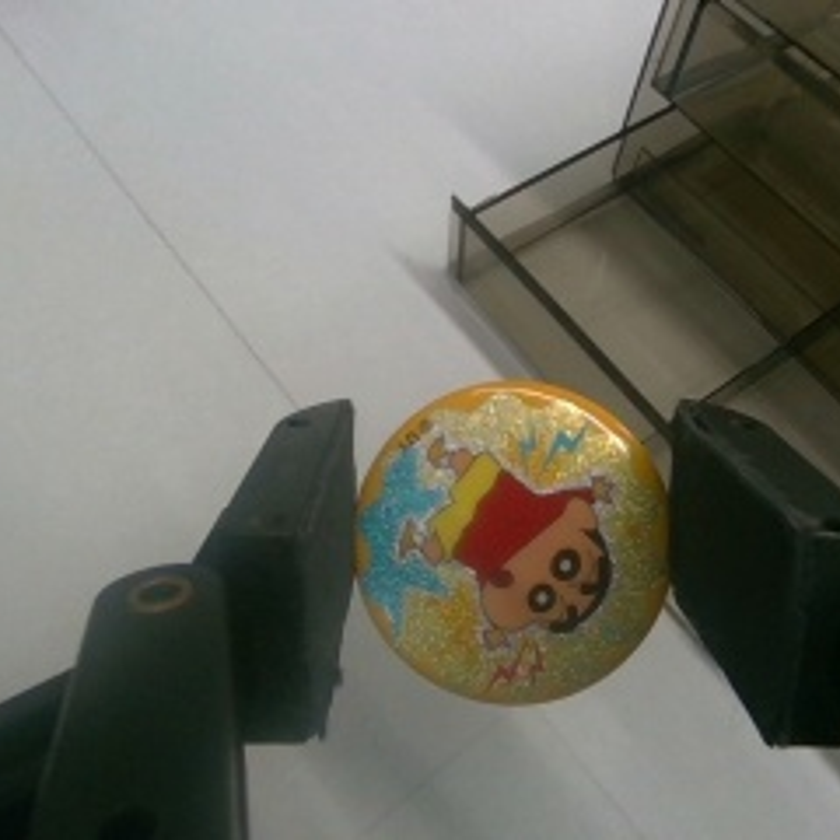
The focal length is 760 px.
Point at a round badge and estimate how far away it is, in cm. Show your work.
Position in the image: (512, 519)
Edge pixels: (512, 383), (512, 701)
Size in pixels = 701 − 383 = 318 px
Actual size ≈ 3.6 cm
Depth = focal length × actual size ÷ size in pixels = 760 × 3.6 ÷ 318 = 8.6 cm
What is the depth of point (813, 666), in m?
0.069
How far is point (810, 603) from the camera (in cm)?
6.8
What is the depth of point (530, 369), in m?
0.207
